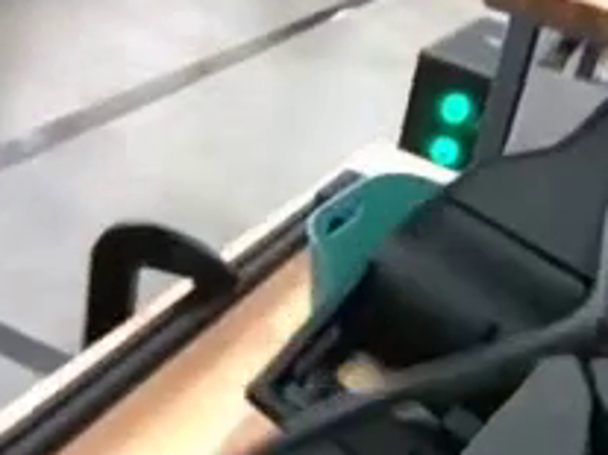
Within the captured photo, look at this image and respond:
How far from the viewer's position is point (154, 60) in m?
3.27

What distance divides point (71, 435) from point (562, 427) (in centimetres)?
50.2

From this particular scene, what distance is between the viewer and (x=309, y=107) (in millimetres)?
3147

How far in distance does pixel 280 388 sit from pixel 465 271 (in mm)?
58

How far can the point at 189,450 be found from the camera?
0.56 meters

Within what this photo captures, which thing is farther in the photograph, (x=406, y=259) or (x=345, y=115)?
(x=345, y=115)

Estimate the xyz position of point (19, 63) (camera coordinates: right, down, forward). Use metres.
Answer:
(-0.821, -0.490, 3.081)

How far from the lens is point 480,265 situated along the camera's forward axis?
0.25 m

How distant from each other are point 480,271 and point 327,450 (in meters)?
0.06

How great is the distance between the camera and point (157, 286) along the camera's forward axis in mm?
670

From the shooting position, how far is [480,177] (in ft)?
0.88

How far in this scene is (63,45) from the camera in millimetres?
3266

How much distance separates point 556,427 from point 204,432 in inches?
19.95

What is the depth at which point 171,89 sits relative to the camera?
3.09 meters

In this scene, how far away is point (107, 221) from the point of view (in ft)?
7.86

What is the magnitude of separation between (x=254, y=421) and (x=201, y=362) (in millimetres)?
60

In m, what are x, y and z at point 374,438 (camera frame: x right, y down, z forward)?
(0.018, 0.053, 0.238)

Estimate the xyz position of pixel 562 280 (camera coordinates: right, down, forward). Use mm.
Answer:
(67, 14, 240)

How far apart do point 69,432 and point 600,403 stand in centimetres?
49.7
